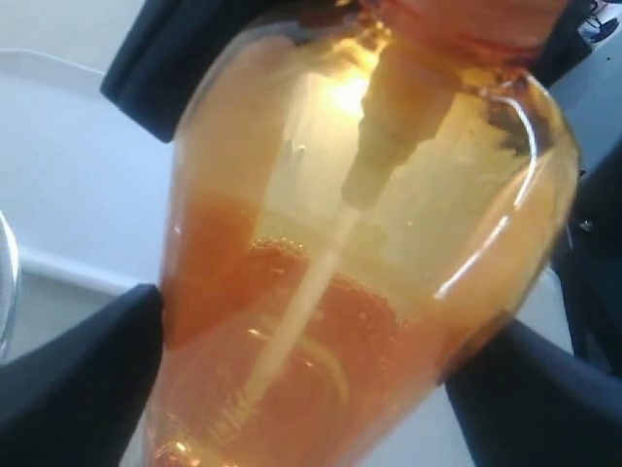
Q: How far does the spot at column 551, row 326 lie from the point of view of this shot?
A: Roughly 335mm.
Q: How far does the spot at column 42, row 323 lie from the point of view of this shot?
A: Roughly 240mm.
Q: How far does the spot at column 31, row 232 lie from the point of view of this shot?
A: Roughly 276mm.
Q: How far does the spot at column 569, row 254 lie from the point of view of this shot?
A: Roughly 370mm.
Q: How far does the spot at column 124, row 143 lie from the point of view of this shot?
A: Roughly 349mm.
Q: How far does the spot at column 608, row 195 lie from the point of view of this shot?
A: Roughly 367mm.
